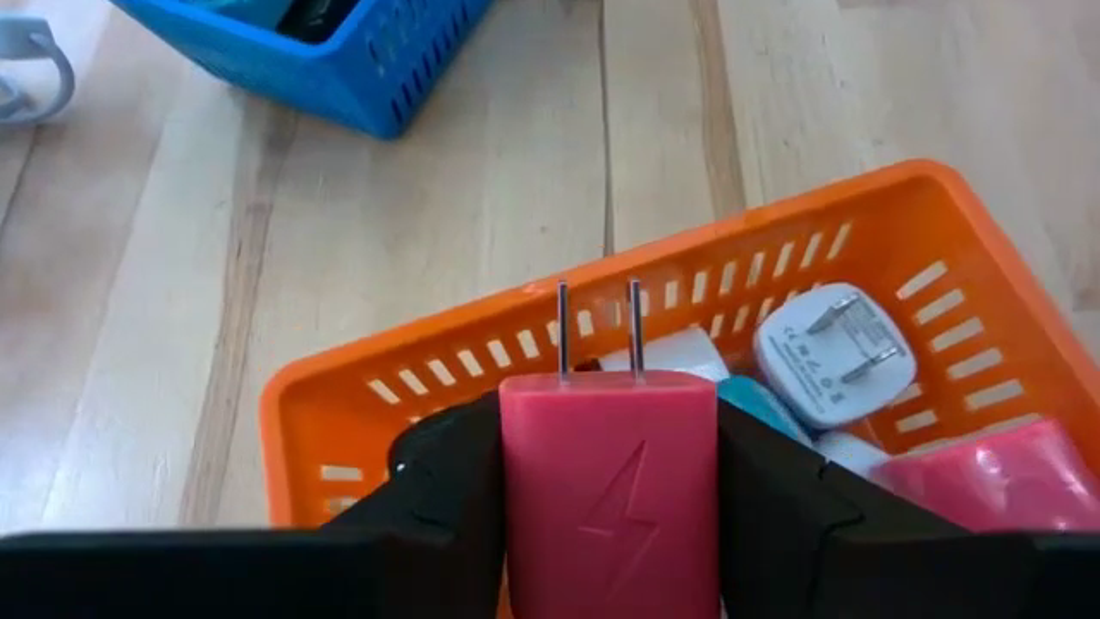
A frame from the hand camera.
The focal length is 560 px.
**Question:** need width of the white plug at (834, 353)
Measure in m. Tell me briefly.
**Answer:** To fit around the white plug at (834, 353), the fingers should spread 0.029 meters.

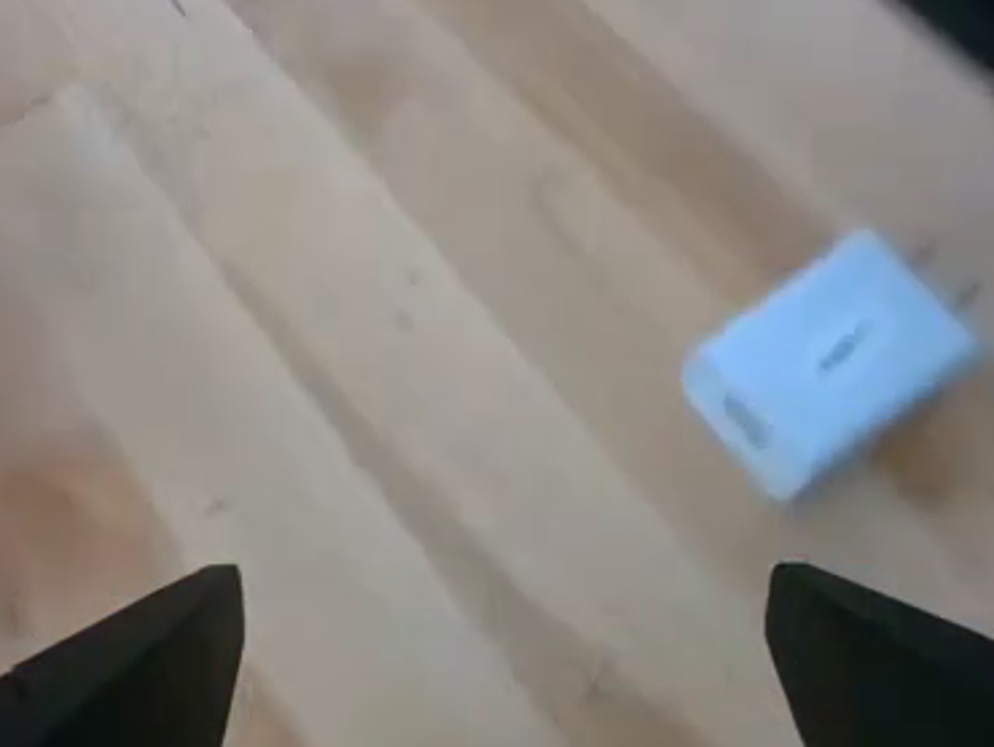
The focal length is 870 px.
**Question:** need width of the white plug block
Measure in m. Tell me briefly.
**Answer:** To fit around the white plug block, the fingers should spread 0.034 meters.

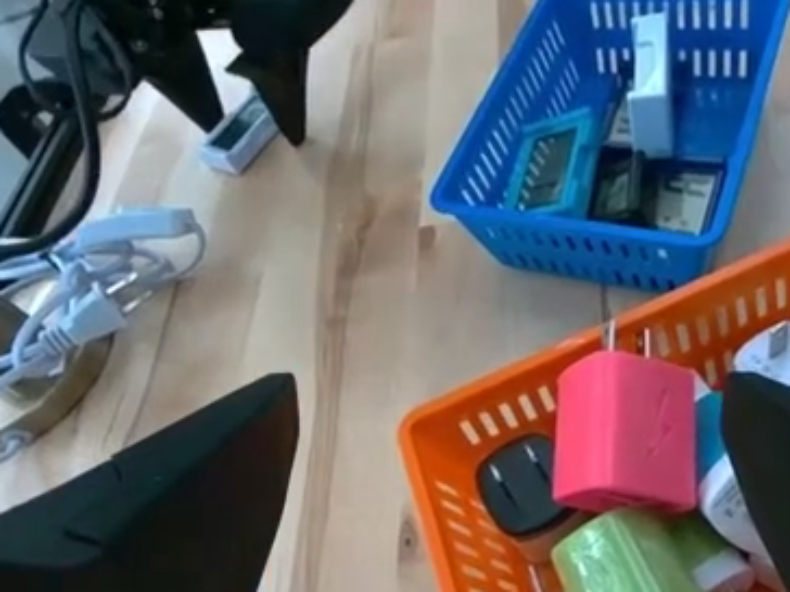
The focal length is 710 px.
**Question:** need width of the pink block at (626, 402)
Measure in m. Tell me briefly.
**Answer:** To fit around the pink block at (626, 402), the fingers should spread 0.037 meters.

